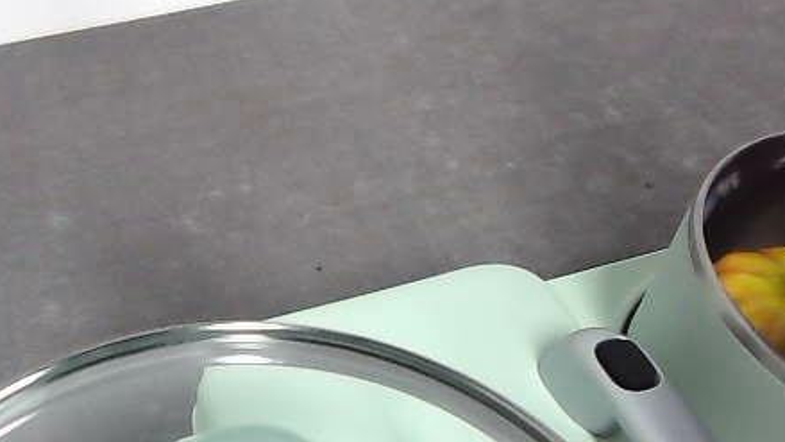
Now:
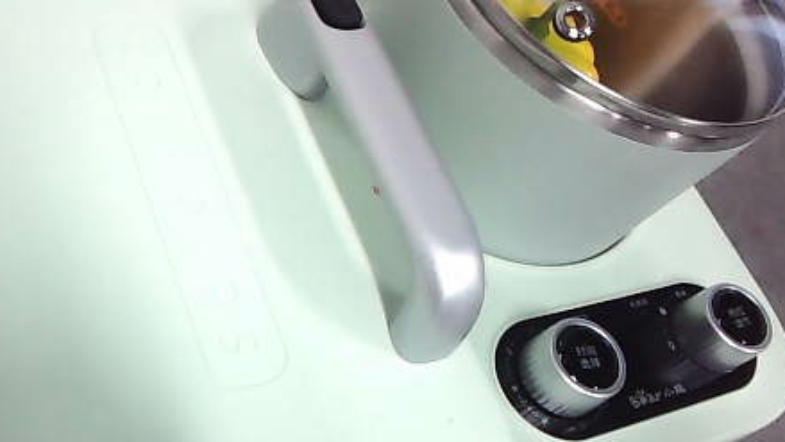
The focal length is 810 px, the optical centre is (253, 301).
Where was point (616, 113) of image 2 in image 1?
out of view
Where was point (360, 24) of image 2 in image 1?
[654, 381]
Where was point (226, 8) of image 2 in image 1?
[502, 348]
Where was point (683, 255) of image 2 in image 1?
out of view
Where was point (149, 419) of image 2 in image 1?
out of view
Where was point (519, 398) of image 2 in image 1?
out of view
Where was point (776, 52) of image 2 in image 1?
out of view
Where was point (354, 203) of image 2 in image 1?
out of view
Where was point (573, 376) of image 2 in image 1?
out of view
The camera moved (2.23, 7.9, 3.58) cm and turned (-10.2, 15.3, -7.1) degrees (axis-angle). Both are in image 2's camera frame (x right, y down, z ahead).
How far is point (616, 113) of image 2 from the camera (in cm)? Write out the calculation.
Match in image 1: out of view, so can't triangulate
Estimated depth ≈ 26.8 cm
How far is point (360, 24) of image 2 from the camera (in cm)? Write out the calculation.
Match in image 1: (654, 381)
Lens distortion: small
With the camera's turn undone = (654, 381) rotated by (10.2, -15.3, 7.1) degrees = (407, 267)
Shift in y = 267 − 24 = 243 px
Pixels from centre = 267 − 301 = -34 px
Depth = (focal length × move down − pixels from centre × move ahead) ÷ shift = (810 × 7.9 − (-34) × 3.58) ÷ 243 = (6399 − (-121.72)) ÷ 243 = 6520.72 ÷ 243 = 26.8 cm
